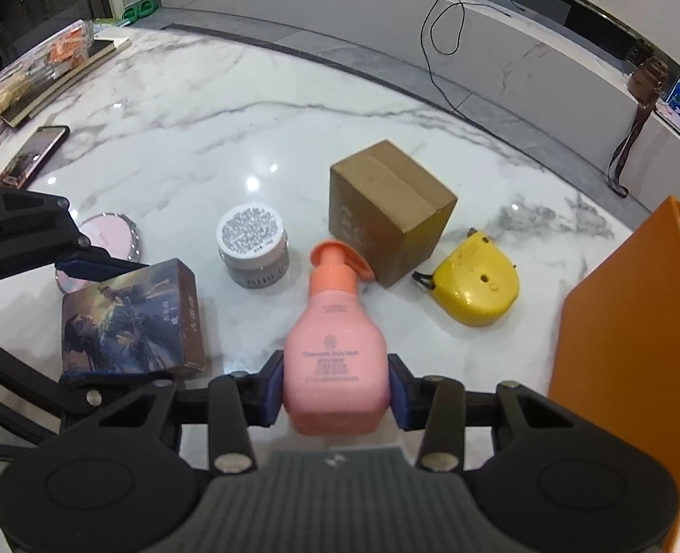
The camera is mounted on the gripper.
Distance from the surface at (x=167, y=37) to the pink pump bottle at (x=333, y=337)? 0.552 m
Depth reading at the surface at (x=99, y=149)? 0.276 m
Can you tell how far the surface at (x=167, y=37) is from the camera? 0.410 m
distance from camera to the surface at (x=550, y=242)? 0.243 m
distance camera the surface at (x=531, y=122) 1.002 m
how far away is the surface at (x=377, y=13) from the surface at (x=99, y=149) 1.188 m
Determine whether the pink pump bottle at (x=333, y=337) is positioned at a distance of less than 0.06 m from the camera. no
